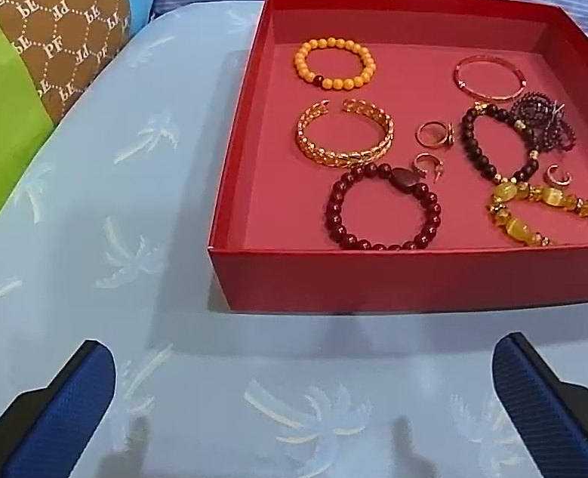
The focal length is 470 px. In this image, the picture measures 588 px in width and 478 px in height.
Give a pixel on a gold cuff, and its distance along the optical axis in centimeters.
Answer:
(345, 133), 28.2 centimeters

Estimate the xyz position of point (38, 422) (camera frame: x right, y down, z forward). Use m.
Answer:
(-0.049, 0.037, 0.076)

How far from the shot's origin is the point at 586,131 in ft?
0.899

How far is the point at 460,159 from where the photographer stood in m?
0.263

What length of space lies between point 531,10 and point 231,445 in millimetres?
366

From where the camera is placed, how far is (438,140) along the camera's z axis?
10.82 inches

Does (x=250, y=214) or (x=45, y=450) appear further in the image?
(x=250, y=214)

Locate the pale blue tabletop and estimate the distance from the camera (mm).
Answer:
(269,439), 177 mm

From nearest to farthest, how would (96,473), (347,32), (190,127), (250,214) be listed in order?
(96,473), (250,214), (190,127), (347,32)

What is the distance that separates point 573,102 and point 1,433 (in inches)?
14.70

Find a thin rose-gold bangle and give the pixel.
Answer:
(490, 76)

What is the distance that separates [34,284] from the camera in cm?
22.4

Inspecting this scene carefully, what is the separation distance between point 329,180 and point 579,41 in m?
0.225

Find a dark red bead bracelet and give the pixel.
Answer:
(384, 207)

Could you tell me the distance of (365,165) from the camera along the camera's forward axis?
25.5cm

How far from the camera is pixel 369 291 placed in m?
0.190

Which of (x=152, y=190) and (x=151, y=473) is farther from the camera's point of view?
(x=152, y=190)

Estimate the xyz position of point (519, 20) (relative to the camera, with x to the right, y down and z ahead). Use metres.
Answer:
(0.183, -0.173, 0.313)

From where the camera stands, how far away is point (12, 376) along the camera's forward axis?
0.631 ft

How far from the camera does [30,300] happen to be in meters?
0.218

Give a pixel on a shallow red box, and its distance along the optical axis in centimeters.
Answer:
(458, 269), 17.3 centimeters

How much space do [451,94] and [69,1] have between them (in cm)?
29.9

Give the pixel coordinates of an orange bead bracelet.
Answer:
[334, 61]
